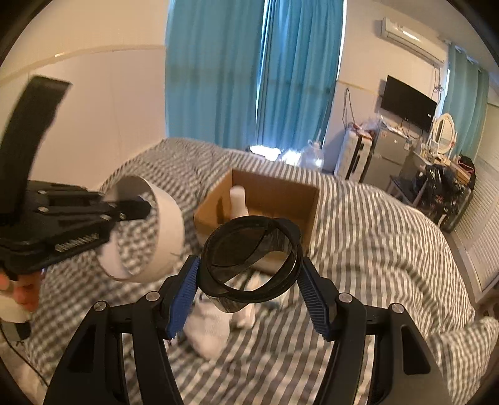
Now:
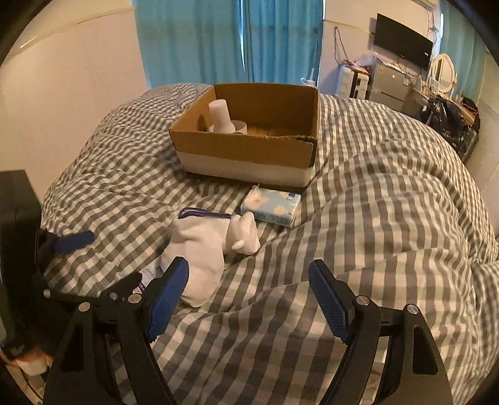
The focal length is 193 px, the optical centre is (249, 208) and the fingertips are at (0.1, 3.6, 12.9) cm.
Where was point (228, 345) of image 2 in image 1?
[232, 385]
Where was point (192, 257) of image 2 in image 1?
[209, 328]
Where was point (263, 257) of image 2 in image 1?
[257, 331]
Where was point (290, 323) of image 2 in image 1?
[271, 375]
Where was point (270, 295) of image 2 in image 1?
[261, 359]
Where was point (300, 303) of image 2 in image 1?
[279, 364]
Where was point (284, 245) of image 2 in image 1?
[272, 325]
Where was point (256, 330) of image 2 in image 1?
[251, 379]
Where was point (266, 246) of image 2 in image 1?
[260, 323]
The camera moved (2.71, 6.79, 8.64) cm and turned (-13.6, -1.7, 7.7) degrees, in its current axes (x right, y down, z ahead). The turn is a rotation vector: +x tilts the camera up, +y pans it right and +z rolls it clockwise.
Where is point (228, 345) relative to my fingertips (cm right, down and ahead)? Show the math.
Same point in image 1: (232, 385)
Lens distortion: too large to triangulate
Depth by eye ≈ 12.2 cm
Right of the camera ≈ -1.6 cm
Down from the camera ≈ 10.6 cm
Offset = (right, down, depth) - fingertips = (-1.6, 10.6, 12.2) - (0.1, 3.6, 12.9) = (-1.7, 7.0, -0.7) cm
Between the fingers? no
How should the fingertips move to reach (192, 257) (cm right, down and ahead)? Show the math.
Same point in image 1: (209, 328)
Lens distortion: large, but it has little effect on this depth
Without the rotation = (209, 328) rotated by (13.6, 1.7, -7.7) degrees = (231, 275)
Parallax in x = 231 - 192 = 39 px
Pixels from centre = 231 - 249 = -18 px
Depth = (focal length × move right - pixels from centre × move ahead) / parallax = (193 × 2.71 - (-18) × 8.64) / 39 = (523.03 - (-155.52)) / 39 = 678.55 / 39 = 17.4 cm
Right of the camera ≈ -5.4 cm
Down from the camera ≈ 4.7 cm
Offset = (right, down, depth) - fingertips = (-5.4, 4.7, 17.4) - (0.1, 3.6, 12.9) = (-5.5, 1.1, 4.5) cm
Between the fingers? no
